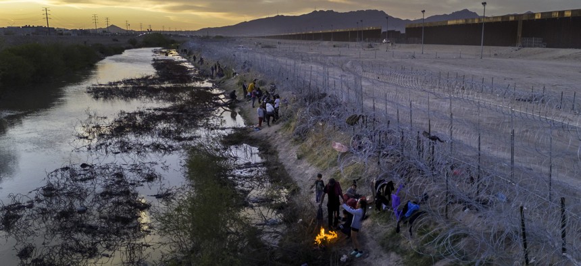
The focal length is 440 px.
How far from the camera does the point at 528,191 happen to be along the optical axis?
20.6 ft

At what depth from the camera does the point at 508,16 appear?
205 ft

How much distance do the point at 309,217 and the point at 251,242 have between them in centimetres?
151

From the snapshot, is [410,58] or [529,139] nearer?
[529,139]

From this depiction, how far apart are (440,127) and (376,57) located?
43.0 metres

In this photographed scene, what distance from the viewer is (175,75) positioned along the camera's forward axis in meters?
49.5

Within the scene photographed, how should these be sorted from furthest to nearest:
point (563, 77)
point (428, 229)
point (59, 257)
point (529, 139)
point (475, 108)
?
point (563, 77)
point (475, 108)
point (529, 139)
point (59, 257)
point (428, 229)

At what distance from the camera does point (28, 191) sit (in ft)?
44.9

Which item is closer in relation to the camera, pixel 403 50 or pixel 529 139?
pixel 529 139

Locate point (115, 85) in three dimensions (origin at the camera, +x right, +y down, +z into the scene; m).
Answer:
(-16.46, -4.47, 41.19)

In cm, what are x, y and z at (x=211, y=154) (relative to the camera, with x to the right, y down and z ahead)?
(-272, 73, 1503)

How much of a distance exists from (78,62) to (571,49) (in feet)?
199

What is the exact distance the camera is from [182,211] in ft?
30.3

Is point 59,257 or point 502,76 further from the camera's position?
point 502,76

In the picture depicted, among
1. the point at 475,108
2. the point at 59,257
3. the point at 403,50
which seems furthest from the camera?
the point at 403,50

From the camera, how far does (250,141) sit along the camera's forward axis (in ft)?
62.5

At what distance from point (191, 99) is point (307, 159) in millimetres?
18376

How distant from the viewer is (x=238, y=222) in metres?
8.93

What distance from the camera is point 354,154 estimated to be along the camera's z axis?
12.0m

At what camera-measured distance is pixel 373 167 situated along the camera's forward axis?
438 inches

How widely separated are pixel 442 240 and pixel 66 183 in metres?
11.7

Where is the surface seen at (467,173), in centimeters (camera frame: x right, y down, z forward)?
(321, 74, 793)

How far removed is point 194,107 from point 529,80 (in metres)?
20.9
